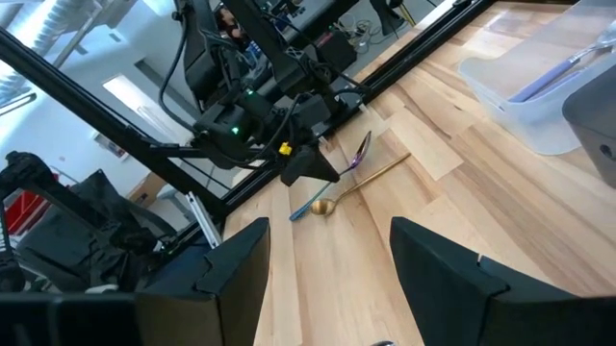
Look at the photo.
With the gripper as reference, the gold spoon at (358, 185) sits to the right.
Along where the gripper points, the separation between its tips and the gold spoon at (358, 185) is 36.2 cm.
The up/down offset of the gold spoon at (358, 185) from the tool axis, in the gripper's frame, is 13.4 cm down.
